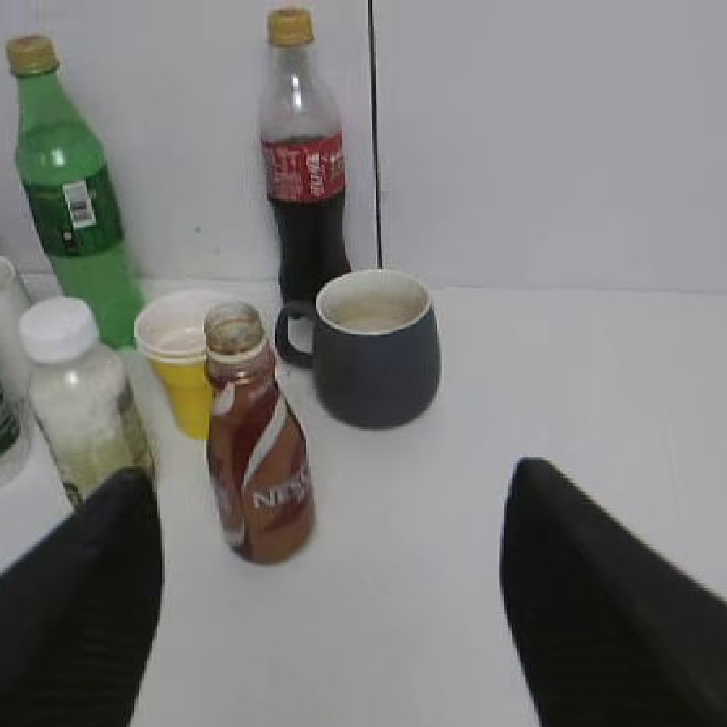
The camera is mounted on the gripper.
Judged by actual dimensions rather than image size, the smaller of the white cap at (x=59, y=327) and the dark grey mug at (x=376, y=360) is the white cap.
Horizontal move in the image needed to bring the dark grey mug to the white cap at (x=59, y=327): left.
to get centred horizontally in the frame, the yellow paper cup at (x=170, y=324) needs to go right.
